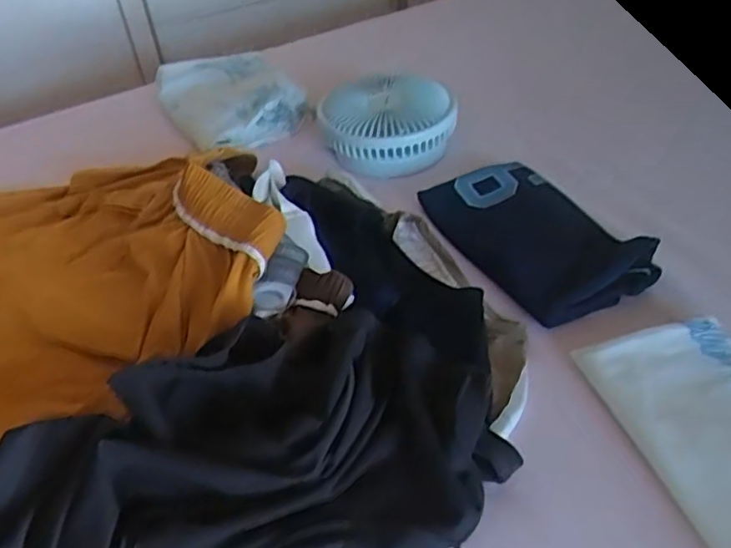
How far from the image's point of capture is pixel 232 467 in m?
0.434

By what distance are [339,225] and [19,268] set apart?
33.5 cm

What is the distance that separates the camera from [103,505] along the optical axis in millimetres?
420

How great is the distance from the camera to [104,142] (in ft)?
3.475

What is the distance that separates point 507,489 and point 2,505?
1.175 feet

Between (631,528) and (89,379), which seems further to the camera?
(89,379)

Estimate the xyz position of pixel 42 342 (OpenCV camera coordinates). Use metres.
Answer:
(-0.297, 0.063, 0.591)

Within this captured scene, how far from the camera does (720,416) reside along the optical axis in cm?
52.0

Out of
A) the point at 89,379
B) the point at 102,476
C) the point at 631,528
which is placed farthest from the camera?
the point at 89,379

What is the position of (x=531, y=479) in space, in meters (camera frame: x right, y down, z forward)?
(0.132, 0.163, 0.511)

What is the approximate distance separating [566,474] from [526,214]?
0.324 m

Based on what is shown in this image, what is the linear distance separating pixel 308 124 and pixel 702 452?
0.673 metres

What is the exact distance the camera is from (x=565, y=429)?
527mm

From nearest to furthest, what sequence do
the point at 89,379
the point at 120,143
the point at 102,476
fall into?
the point at 102,476, the point at 89,379, the point at 120,143

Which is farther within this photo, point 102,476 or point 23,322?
point 23,322

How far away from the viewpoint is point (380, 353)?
53.0cm

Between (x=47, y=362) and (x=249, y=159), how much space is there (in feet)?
1.015

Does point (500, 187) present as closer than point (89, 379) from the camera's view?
No

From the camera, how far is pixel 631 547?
0.469 metres

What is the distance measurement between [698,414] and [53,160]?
94.1 cm

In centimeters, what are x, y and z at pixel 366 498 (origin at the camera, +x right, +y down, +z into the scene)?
(0.1, 16.0, 46.0)

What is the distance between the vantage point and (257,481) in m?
0.430

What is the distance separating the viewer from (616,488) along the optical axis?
1.620ft
